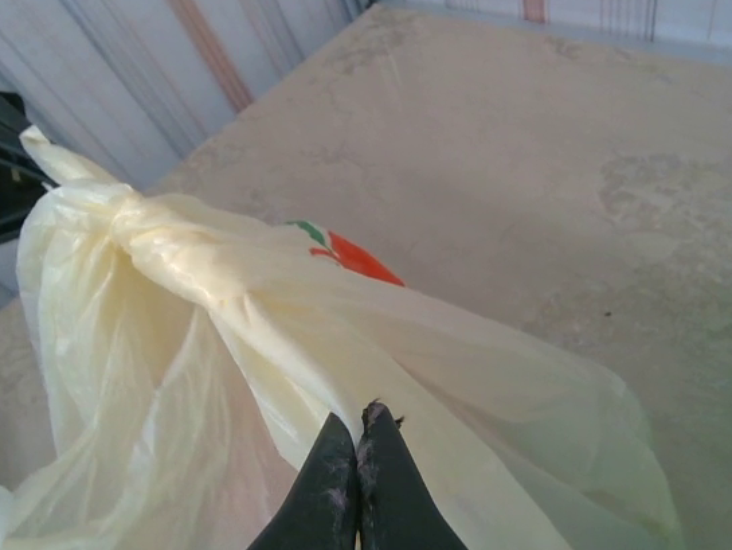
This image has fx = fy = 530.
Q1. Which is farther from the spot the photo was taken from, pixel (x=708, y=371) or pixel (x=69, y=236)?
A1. pixel (x=708, y=371)

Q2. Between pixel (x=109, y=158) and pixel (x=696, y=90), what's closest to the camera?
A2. pixel (x=696, y=90)

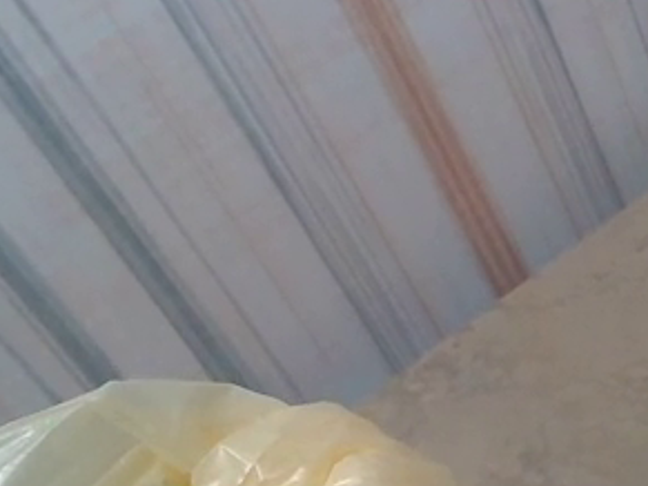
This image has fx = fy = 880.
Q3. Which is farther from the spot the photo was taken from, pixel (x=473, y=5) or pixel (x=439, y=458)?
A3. pixel (x=473, y=5)

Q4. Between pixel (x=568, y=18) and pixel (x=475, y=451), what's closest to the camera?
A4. pixel (x=475, y=451)

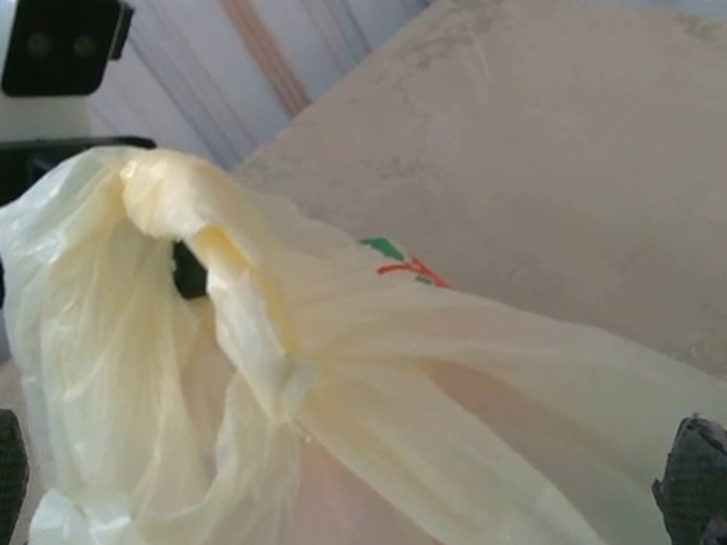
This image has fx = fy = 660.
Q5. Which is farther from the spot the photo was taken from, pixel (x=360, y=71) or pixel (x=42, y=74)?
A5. pixel (x=360, y=71)

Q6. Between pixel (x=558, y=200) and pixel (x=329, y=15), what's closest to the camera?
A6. pixel (x=558, y=200)

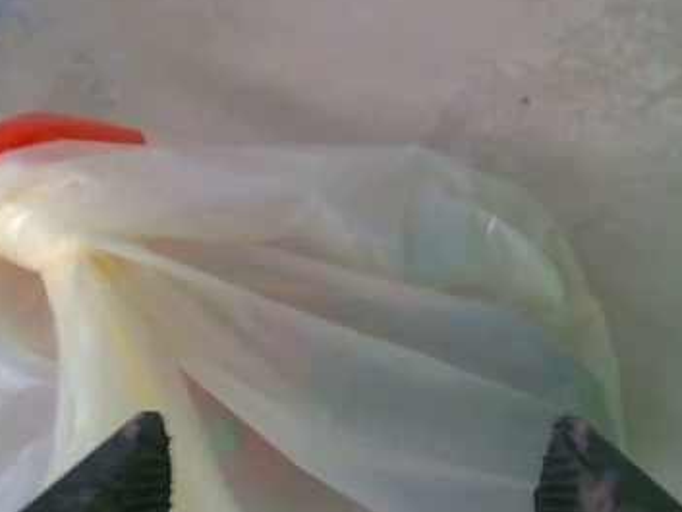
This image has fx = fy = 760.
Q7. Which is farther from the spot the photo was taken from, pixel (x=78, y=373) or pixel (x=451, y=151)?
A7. pixel (x=451, y=151)

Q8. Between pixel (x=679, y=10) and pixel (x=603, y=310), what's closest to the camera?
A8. pixel (x=603, y=310)

